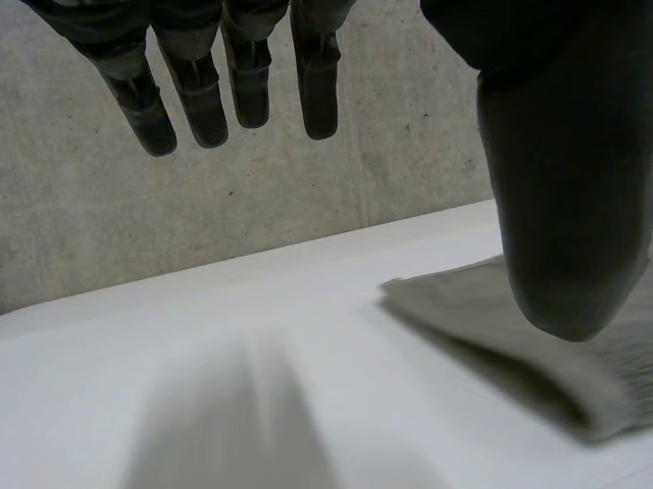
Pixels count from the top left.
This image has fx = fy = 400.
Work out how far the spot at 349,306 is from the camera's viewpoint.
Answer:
35.9 centimetres.
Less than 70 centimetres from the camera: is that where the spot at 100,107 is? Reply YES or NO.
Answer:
YES.
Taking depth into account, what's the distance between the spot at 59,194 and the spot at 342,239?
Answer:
40.6 centimetres.
